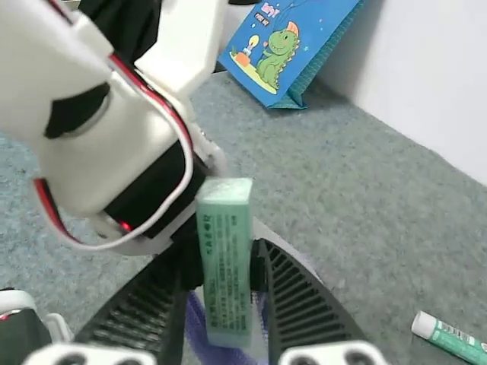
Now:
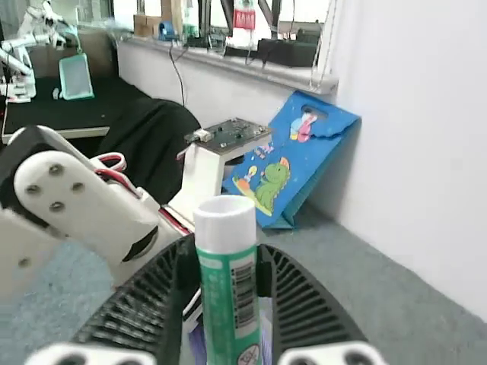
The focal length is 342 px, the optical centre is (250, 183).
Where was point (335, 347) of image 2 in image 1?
on the gripper
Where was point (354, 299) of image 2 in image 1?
[368, 182]
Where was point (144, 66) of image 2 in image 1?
out of view
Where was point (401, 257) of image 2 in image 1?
[423, 137]
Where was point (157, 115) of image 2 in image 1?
out of view
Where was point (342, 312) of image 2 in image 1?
on the gripper
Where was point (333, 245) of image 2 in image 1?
[346, 127]
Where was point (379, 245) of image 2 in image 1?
[398, 125]
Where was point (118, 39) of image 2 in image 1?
out of view
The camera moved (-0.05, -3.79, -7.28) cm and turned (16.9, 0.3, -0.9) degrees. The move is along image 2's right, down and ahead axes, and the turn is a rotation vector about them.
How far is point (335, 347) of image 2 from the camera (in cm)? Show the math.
Same point in image 1: it moves with the camera, so can't triangulate
Depth: about 7.3 cm
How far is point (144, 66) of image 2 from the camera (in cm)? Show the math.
Same point in image 1: out of view, so can't triangulate
Depth: about 169.0 cm
